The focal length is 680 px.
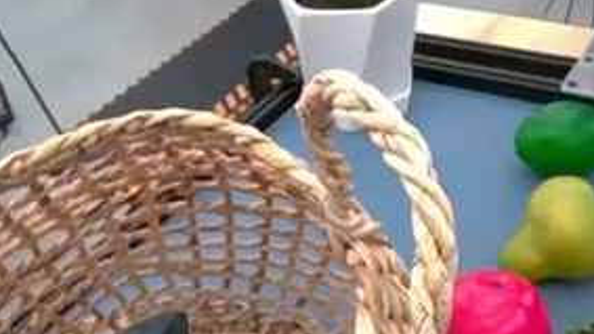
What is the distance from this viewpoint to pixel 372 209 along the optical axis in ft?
2.071

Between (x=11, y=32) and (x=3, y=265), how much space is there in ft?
10.484

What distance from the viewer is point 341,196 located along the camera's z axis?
0.259m

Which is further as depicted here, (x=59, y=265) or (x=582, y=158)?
(x=582, y=158)

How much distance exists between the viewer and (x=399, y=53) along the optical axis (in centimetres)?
71.1

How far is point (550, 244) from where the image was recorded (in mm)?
493

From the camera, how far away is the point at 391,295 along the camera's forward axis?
0.273 metres

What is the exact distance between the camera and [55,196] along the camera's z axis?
1.331 ft

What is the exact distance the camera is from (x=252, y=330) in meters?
0.526

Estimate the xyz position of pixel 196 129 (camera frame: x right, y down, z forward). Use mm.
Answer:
(-48, -18, 345)

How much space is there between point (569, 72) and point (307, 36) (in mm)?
295

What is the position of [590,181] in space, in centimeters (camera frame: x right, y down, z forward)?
(27.5, 1.3, 61.0)

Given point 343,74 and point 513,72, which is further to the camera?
point 513,72

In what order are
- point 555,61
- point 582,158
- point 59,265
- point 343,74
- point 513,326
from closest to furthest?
point 343,74 < point 513,326 < point 59,265 < point 582,158 < point 555,61

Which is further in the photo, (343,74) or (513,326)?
(513,326)

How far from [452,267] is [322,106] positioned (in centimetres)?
7.4

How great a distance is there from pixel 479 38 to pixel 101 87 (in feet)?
7.196

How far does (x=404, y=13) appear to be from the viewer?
0.686m

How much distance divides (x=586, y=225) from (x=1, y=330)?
0.418 meters

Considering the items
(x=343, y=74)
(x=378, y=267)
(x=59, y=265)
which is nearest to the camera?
(x=343, y=74)

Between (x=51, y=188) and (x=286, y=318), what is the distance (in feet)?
0.689

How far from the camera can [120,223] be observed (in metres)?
0.477

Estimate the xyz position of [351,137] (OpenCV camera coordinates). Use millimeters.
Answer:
(61, -30, 733)
